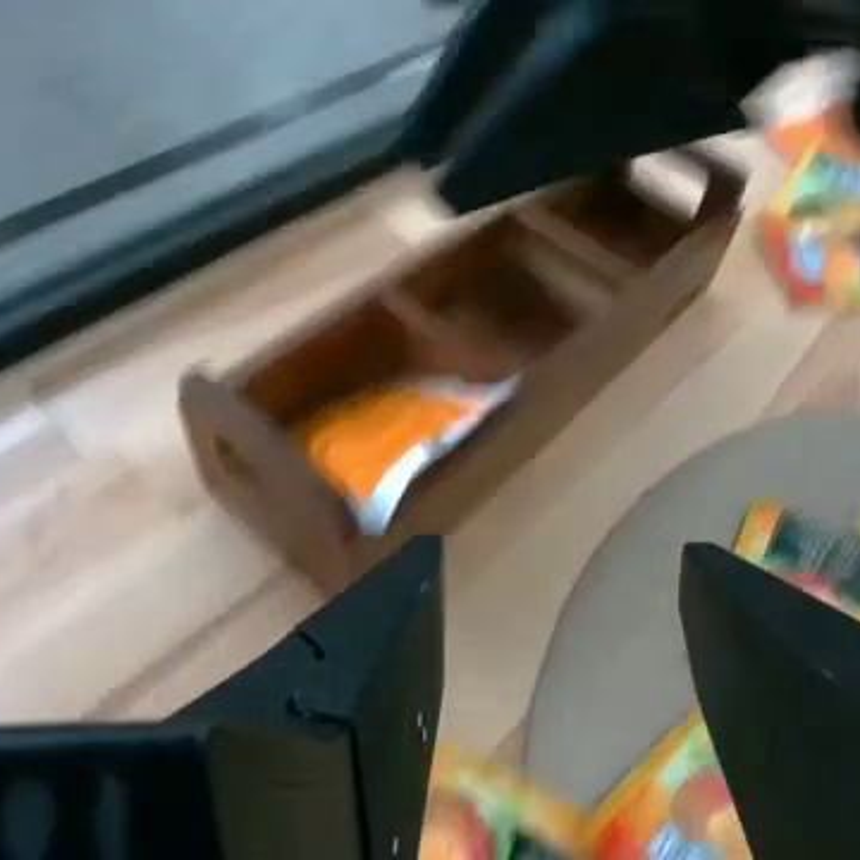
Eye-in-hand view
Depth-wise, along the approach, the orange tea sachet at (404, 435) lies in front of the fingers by 0.140 metres.
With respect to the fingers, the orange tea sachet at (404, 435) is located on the left.
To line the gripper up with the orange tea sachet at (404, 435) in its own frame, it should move 0.043 metres left and 0.030 metres down.
